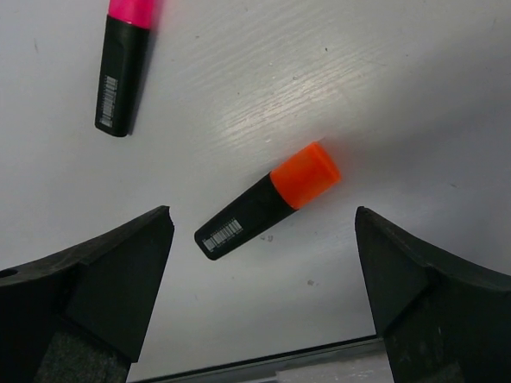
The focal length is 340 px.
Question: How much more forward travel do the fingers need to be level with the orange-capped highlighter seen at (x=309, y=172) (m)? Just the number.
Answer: 0.037

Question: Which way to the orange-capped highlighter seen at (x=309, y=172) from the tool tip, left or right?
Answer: right

